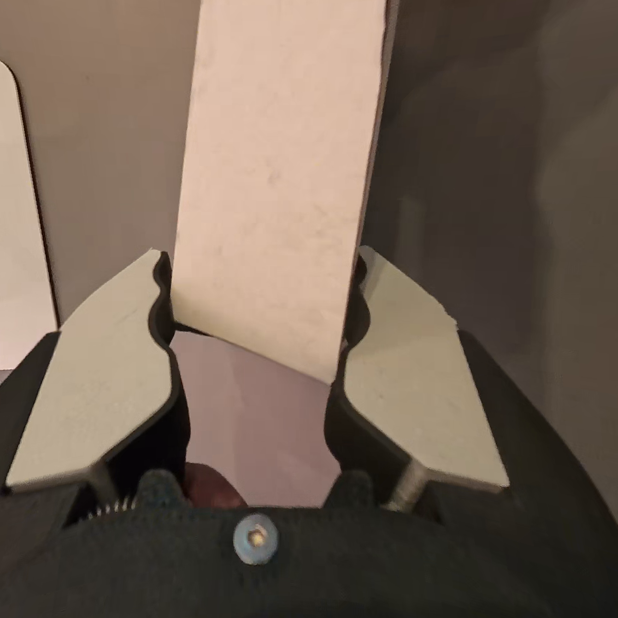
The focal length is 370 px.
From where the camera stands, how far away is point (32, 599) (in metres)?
0.042

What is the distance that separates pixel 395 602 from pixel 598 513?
0.036m

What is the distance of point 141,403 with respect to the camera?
6.9 centimetres

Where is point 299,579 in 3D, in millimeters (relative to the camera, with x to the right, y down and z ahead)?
(-2, 33, 48)

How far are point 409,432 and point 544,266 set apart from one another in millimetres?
159

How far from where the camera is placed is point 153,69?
206 mm

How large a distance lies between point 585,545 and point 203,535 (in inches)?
2.09

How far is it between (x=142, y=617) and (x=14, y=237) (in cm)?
29.1

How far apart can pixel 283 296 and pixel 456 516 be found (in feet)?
0.166

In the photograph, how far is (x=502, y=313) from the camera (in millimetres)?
200

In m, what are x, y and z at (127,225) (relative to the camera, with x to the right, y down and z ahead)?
(-0.122, -0.056, 0.226)

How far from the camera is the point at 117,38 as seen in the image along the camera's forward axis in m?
0.206

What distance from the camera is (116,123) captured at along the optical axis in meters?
0.215

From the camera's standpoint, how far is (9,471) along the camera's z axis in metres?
0.056

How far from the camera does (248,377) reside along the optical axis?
9.06 inches

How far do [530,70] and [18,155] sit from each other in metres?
0.310

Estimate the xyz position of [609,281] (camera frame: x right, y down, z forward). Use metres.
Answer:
(0.134, -0.014, 0.191)

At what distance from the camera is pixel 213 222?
0.294 ft
